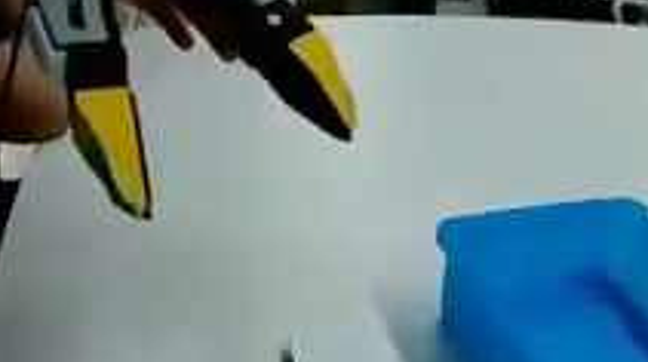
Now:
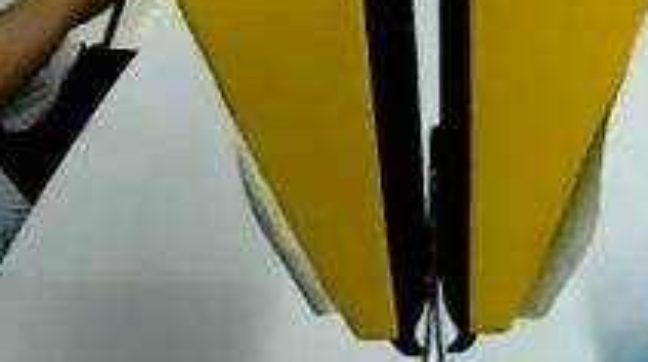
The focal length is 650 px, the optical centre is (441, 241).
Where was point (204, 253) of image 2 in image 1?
[121, 325]
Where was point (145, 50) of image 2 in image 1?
[27, 178]
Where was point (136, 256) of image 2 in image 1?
[73, 334]
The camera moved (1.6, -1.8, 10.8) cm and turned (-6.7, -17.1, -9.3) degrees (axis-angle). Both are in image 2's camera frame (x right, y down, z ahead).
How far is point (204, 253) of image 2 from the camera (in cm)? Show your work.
Match in image 1: (121, 325)
Lens distortion: too large to triangulate
Depth ≈ 21.5 cm
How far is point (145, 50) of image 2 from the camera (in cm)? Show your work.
Match in image 1: (27, 178)
Lens distortion: too large to triangulate
Depth ≈ 32.8 cm
